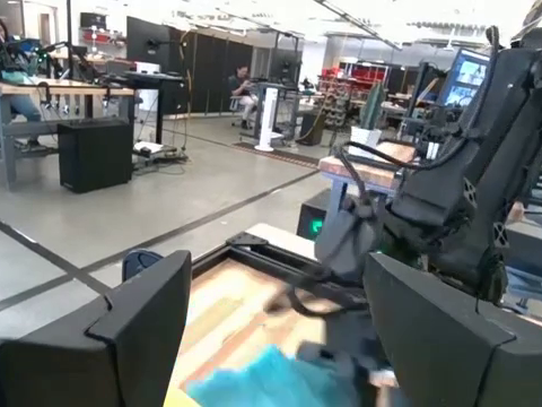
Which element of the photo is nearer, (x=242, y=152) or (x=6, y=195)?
(x=6, y=195)

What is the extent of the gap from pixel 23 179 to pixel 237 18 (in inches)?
134.77

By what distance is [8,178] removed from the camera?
2866 mm

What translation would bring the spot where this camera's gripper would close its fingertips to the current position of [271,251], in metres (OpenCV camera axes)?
(-0.004, 0.069, 0.566)

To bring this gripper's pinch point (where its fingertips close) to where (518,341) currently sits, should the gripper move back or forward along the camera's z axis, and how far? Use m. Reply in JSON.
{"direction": "back", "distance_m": 0.049}

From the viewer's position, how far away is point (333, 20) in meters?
4.954

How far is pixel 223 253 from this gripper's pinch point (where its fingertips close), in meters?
0.552

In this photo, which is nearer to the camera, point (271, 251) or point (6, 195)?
point (271, 251)

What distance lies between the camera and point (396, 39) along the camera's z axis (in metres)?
4.894

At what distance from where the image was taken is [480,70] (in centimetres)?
226.9

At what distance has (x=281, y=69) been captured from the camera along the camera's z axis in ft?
16.720

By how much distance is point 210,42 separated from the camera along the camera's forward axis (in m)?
4.826

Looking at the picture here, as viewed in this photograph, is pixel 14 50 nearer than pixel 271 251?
No

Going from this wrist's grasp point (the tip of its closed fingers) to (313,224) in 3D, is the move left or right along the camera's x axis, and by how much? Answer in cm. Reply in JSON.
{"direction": "right", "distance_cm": 22.7}

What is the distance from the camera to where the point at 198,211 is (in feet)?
9.970

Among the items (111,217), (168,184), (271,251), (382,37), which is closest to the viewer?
(271,251)

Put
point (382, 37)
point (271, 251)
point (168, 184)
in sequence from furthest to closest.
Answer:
point (382, 37) > point (168, 184) > point (271, 251)

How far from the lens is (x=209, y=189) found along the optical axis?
3633mm

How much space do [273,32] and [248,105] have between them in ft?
3.423

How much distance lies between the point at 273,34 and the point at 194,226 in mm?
3455

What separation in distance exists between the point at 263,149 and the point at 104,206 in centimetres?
293.8

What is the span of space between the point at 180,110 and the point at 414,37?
10.438ft

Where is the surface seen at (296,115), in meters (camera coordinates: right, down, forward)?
(0.348, -1.224, 5.159)

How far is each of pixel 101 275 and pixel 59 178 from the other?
177.5 cm

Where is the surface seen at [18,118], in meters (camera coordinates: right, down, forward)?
(-2.064, -0.697, 2.865)

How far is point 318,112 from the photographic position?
5.123 meters

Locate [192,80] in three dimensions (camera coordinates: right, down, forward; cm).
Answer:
(-103.1, -160.1, 473.9)
